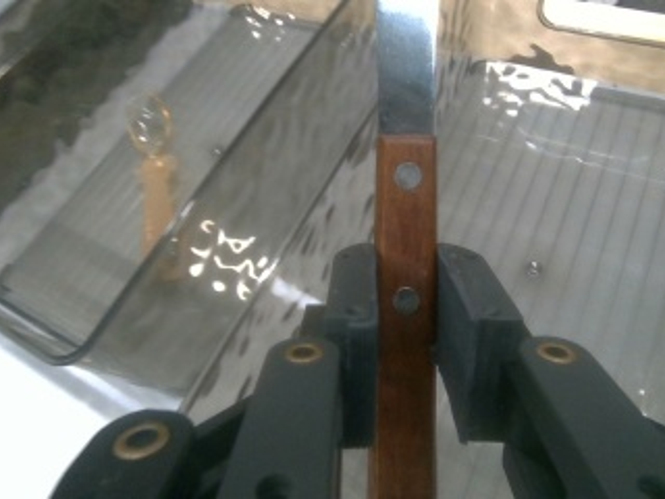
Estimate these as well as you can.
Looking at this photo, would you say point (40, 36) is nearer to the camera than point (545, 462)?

No.

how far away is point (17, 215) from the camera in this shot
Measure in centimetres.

27

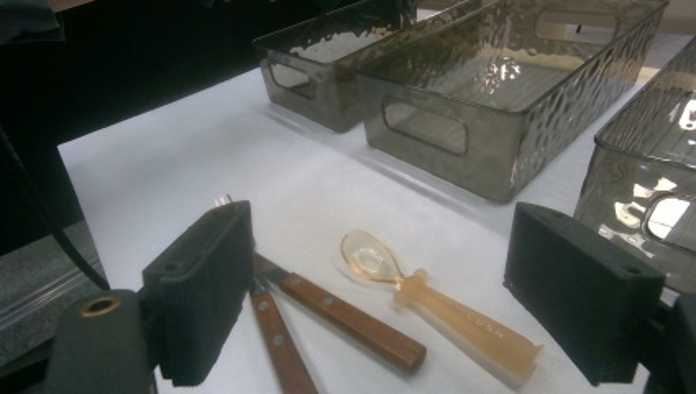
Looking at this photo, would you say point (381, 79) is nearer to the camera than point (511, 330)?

No.

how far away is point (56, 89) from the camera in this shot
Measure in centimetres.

101

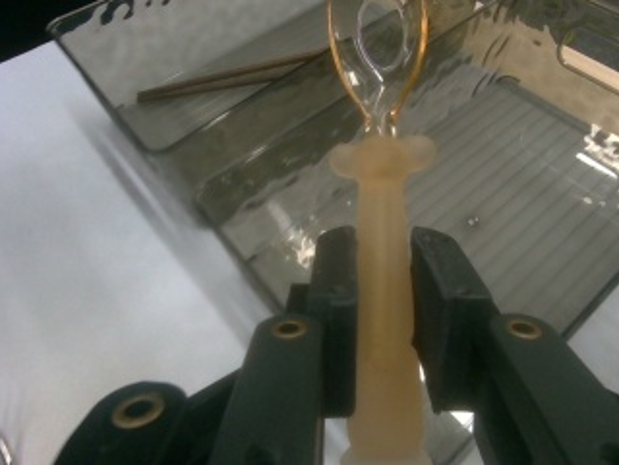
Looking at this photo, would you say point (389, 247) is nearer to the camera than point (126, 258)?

Yes.

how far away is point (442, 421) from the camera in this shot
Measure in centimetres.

20

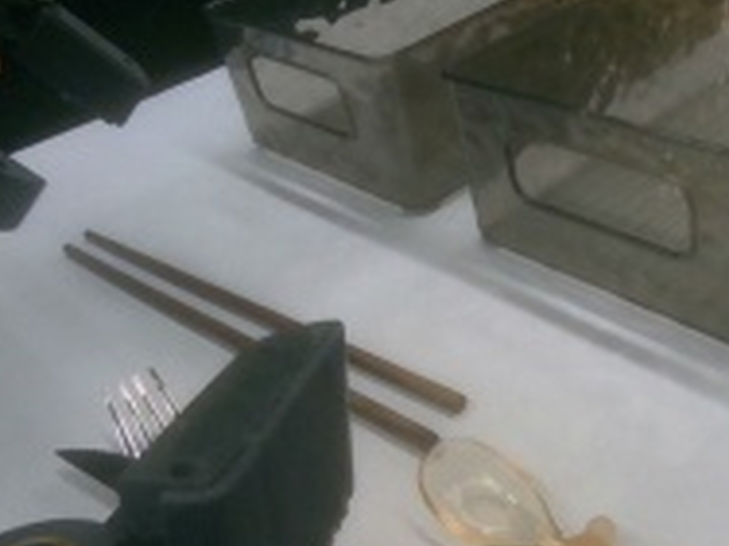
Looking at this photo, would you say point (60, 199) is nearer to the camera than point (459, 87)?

No.

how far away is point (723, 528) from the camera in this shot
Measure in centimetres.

22

